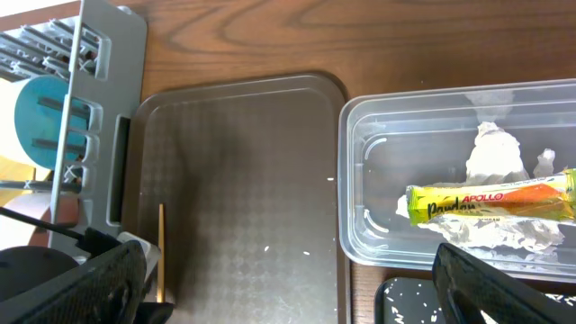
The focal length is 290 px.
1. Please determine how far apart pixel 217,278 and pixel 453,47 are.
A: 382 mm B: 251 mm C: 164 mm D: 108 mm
A
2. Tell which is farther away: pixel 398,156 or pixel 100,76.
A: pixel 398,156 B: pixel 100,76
B
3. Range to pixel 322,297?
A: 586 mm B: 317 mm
B
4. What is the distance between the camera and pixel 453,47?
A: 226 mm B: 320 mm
B
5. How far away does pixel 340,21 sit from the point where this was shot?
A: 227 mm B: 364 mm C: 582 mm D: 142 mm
B
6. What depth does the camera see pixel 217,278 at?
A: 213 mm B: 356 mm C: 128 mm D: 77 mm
B
